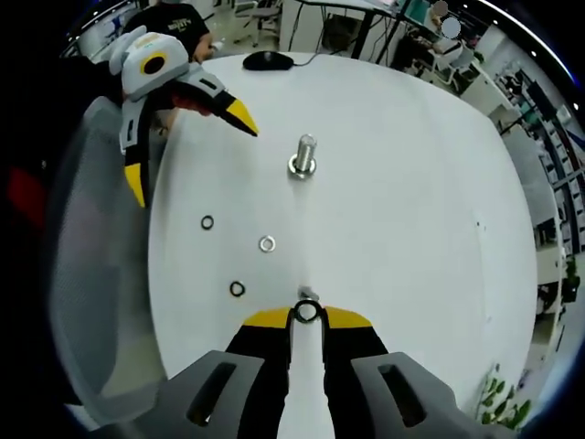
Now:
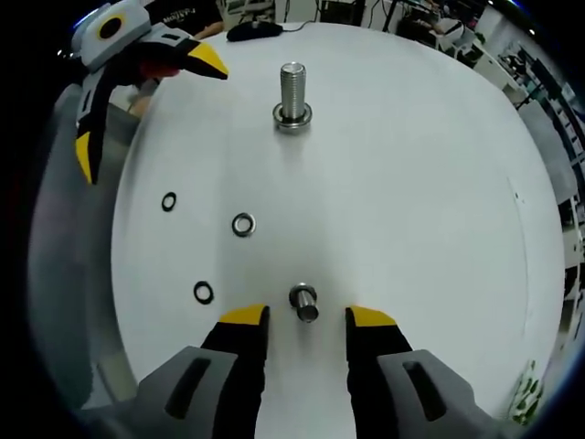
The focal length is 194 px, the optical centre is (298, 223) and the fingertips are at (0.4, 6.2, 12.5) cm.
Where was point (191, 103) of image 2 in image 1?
[216, 136]
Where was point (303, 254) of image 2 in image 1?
[307, 267]
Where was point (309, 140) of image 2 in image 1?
[313, 185]
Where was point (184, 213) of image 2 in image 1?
[219, 232]
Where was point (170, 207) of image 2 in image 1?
[209, 227]
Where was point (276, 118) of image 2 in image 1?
[290, 167]
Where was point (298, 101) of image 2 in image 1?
[308, 159]
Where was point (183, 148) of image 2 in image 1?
[214, 179]
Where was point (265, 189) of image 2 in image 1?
[281, 220]
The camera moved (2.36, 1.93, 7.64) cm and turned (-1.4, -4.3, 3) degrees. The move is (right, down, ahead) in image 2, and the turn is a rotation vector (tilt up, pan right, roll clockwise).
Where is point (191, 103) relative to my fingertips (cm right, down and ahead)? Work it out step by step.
Match in image 1: (216, 136)
Lens distortion: too large to triangulate
Depth by eye ≈ 18.4 cm
Right of the camera ≈ -13.7 cm
Down from the camera ≈ -15.3 cm
From the fingertips = (right, down, depth) - fingertips = (-13.7, -15.3, 18.4) - (0.4, 6.2, 12.5) = (-14.1, -21.5, 5.9) cm
Between the fingers? no
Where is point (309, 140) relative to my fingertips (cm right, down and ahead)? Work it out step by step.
Match in image 1: (313, 185)
Lens distortion: too large to triangulate
Depth by eye ≈ 16.6 cm
Right of the camera ≈ 1.0 cm
Down from the camera ≈ -7.6 cm
From the fingertips = (right, down, depth) - fingertips = (1.0, -7.6, 16.6) - (0.4, 6.2, 12.5) = (0.6, -13.8, 4.1) cm
Between the fingers? no
